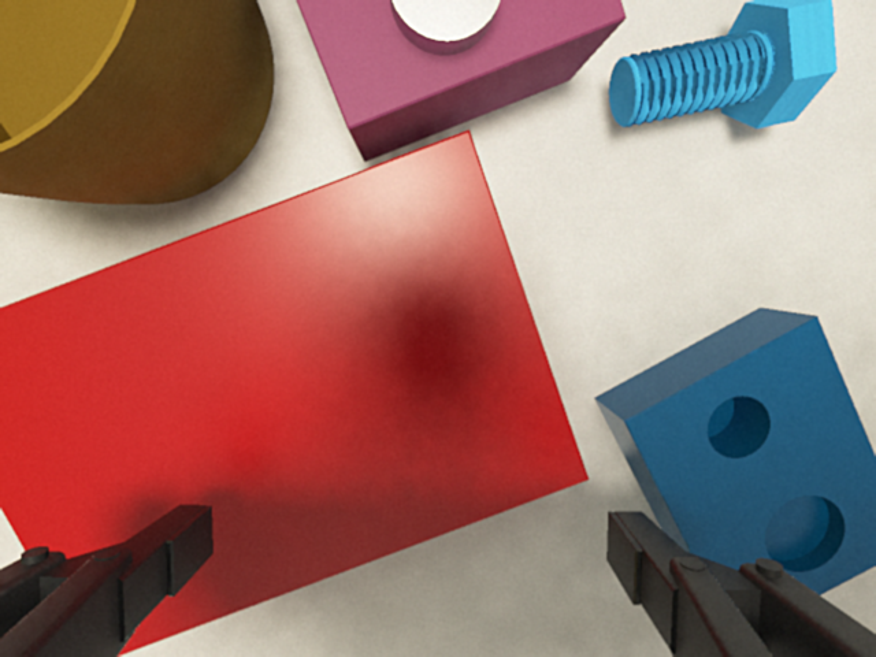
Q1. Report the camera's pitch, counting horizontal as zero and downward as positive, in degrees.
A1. 81 deg.

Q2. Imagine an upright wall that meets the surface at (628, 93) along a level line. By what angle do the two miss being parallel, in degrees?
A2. 0 deg.

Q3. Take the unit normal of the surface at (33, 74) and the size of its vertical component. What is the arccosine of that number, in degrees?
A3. 0 deg.

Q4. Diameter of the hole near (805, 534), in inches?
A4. 1.1 inches.

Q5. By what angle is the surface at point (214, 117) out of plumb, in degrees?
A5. 2 deg.

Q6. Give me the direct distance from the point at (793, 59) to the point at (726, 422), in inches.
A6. 4.4 inches.

